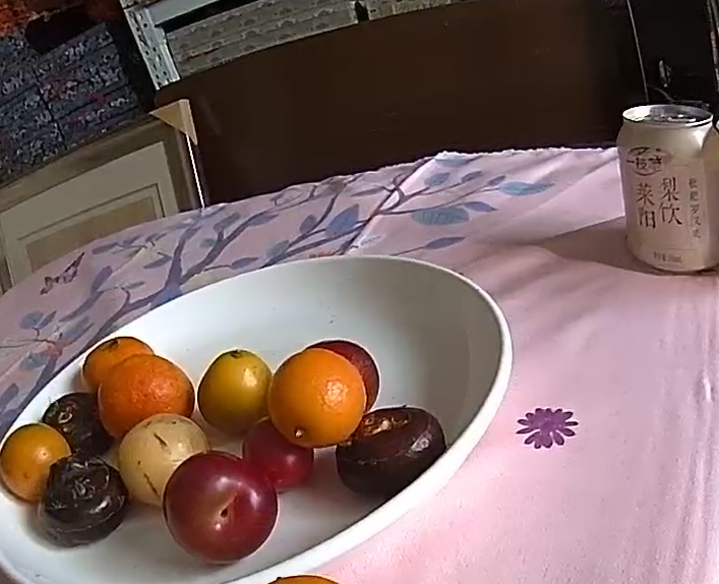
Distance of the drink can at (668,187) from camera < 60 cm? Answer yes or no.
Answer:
yes
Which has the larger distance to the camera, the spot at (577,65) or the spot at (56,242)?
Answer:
the spot at (56,242)
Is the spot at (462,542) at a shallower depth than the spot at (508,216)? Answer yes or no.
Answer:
yes
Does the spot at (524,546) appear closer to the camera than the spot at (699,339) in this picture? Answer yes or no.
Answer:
yes
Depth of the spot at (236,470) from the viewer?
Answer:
20.6 cm
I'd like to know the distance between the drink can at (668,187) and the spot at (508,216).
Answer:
14.8 cm
